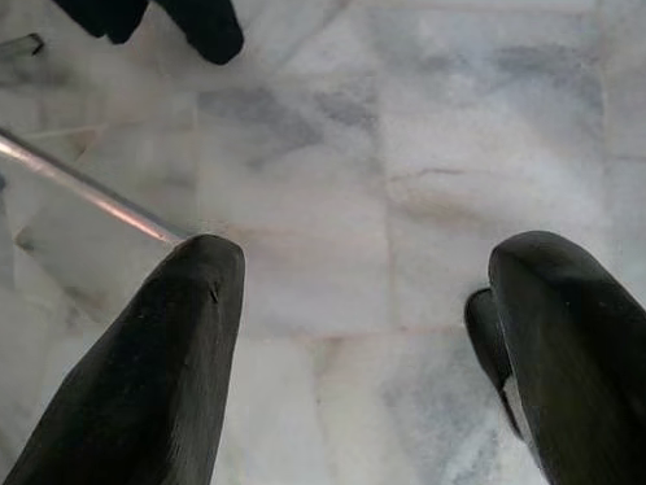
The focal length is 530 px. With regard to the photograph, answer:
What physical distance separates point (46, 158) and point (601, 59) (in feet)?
2.21

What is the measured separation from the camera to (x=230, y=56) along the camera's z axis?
73.2 centimetres

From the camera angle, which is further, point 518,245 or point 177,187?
point 177,187

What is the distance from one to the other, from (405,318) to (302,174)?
23.6cm

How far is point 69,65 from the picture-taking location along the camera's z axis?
82.7 centimetres

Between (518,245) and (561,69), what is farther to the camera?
(561,69)

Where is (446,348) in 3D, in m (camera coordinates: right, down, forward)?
(0.157, 0.134, 0.680)

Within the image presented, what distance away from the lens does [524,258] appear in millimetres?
90

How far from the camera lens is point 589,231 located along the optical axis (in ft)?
2.12

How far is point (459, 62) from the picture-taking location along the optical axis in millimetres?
679

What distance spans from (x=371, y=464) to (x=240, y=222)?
0.37 meters

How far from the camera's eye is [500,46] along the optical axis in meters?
0.67

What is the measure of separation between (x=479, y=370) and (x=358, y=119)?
360 mm

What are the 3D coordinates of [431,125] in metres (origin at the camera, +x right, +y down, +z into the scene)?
(0.141, -0.155, 0.687)

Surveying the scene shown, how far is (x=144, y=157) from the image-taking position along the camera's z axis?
0.79 metres

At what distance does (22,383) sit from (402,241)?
63.4cm

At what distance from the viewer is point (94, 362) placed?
64mm

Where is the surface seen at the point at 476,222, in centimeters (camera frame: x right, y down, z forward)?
(19.6, -2.7, 67.4)

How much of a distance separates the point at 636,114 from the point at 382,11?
1.150ft

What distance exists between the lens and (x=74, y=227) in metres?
0.82
